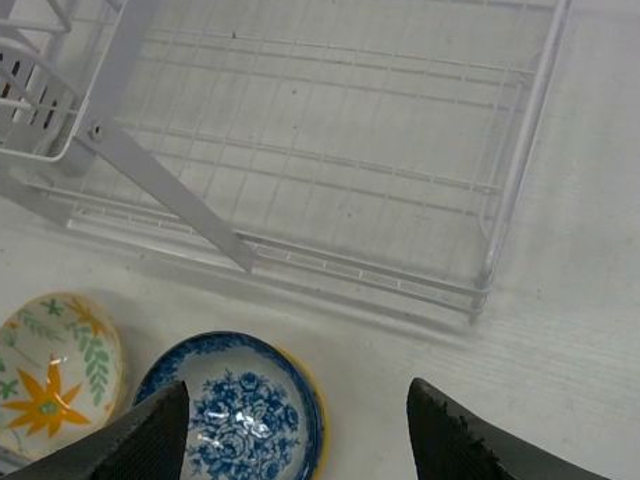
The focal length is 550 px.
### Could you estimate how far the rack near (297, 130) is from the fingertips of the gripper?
approx 34 centimeters

